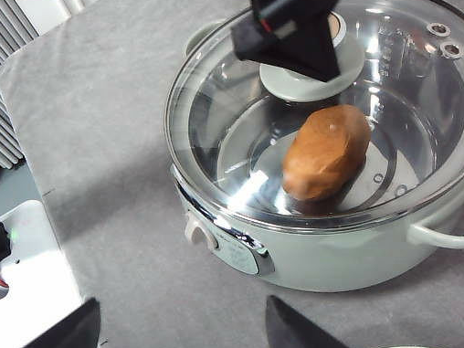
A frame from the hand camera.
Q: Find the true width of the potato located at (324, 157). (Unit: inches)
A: 2.3 inches
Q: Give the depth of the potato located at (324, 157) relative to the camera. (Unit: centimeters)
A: 32.7 centimeters
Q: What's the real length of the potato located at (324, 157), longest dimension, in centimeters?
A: 9.0 centimeters
